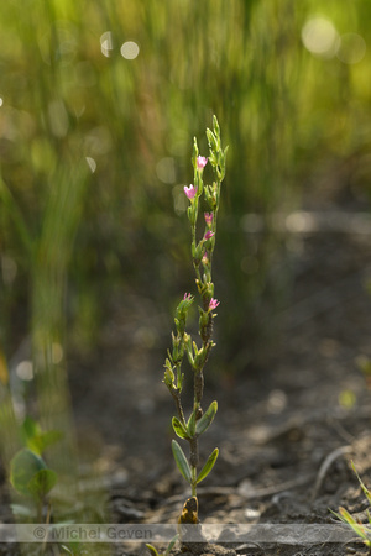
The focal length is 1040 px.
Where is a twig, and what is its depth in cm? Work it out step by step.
Pixel: (328, 466)
Endpoints: (312, 501), (343, 446)
Apparent size = √((343 - 312)² + (501 - 446)²) = 63 px
Actual size ≈ 2.7 cm
Distance from the camera = focal length × actual size / apparent size = 1040 × 2.7 / 63 = 44.6 cm
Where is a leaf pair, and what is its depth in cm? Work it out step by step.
Pixel: (186, 465)
Endpoints: (173, 455), (210, 470)
Apparent size = √((210 - 173)² + (470 - 455)²) = 40 px
Actual size ≈ 1.4 cm
Distance from the camera = focal length × actual size / apparent size = 1040 × 1.4 / 40 = 36.4 cm
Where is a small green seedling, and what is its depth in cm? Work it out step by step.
Pixel: (32, 468)
Endpoints: (30, 515), (35, 421)
Apparent size = √((35 - 30)² + (515 - 421)²) = 94 px
Actual size ≈ 3.6 cm
Distance from the camera = focal length × actual size / apparent size = 1040 × 3.6 / 94 = 39.8 cm
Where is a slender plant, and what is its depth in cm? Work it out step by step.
Pixel: (204, 309)
Endpoints: (193, 494), (215, 120)
Apparent size = √((215 - 193)² + (494 - 120)²) = 375 px
Actual size ≈ 12.7 cm
Distance from the camera = focal length × actual size / apparent size = 1040 × 12.7 / 375 = 35.2 cm
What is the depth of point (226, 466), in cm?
50.1
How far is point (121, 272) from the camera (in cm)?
65.5
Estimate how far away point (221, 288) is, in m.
0.61
